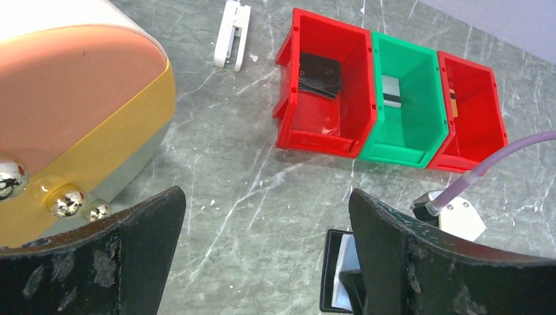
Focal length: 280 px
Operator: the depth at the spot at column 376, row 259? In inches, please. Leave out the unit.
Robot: 4.3
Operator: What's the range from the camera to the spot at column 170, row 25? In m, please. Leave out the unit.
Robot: 0.396
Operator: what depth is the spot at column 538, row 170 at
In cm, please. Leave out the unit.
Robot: 56.7
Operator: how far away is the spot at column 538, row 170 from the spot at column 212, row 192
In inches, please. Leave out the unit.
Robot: 25.5
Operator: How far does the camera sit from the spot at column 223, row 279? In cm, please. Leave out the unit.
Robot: 33.3
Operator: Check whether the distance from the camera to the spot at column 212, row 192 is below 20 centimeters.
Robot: Nope
